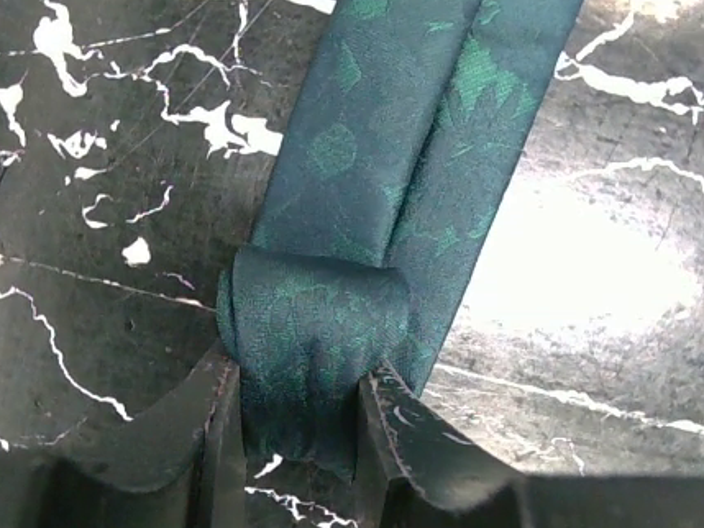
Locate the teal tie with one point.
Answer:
(445, 54)

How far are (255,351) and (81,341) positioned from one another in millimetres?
59

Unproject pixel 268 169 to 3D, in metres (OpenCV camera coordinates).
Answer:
(-0.020, -0.023, 0.154)

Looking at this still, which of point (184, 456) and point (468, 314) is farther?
point (468, 314)

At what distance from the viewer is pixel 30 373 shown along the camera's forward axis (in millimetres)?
152

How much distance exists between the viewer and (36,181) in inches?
5.97

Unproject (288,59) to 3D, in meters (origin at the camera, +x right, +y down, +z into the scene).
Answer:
(-0.016, -0.049, 0.154)

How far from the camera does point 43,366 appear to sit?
0.499 feet

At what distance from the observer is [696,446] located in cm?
15.9

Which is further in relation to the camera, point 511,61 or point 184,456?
point 511,61

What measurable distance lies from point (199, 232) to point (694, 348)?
0.12m

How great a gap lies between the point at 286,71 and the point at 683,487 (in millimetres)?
137

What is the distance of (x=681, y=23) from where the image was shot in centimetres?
15.8

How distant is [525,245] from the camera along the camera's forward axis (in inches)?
6.16

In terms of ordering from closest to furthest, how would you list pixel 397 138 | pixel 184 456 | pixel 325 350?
pixel 184 456
pixel 325 350
pixel 397 138

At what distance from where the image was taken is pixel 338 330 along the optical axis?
0.387 ft

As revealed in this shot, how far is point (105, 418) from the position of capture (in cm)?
15.3
